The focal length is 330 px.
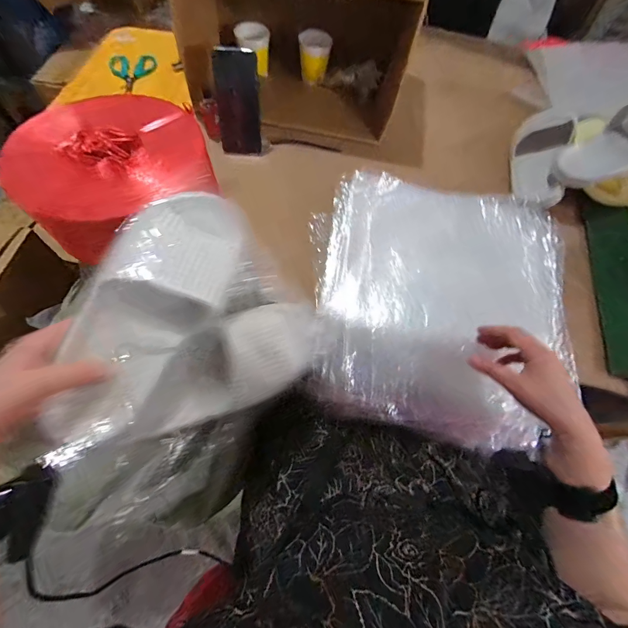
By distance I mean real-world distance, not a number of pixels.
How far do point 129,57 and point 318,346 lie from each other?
873 mm

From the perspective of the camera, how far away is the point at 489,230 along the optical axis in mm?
560

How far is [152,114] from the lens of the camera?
1.704 feet

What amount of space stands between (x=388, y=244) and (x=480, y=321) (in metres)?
0.185

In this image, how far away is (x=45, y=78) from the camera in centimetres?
106.0

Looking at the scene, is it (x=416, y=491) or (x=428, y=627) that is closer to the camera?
(x=428, y=627)

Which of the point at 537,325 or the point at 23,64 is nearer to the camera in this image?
the point at 537,325

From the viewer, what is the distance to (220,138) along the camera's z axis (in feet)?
2.182

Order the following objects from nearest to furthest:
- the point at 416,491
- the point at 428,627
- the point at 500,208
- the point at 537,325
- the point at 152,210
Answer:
the point at 428,627 < the point at 152,210 < the point at 416,491 < the point at 537,325 < the point at 500,208

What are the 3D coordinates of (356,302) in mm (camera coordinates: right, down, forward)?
(63, -18, 498)

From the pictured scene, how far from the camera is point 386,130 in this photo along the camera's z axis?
2.199ft

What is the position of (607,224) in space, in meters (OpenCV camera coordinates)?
(0.594, -0.180, 0.673)

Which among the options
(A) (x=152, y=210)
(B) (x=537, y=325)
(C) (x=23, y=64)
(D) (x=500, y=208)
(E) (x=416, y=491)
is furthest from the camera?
(C) (x=23, y=64)

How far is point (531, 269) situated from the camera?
538 millimetres

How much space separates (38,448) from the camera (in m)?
0.289

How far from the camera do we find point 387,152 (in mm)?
694

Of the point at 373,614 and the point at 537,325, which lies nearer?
the point at 373,614

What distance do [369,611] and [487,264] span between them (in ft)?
1.604

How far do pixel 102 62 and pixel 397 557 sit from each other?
3.651 feet

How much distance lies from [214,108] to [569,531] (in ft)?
2.732

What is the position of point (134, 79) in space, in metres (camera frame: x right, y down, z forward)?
(-0.414, -0.540, 0.768)

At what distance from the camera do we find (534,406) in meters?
0.384

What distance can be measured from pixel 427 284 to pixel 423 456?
0.264 meters
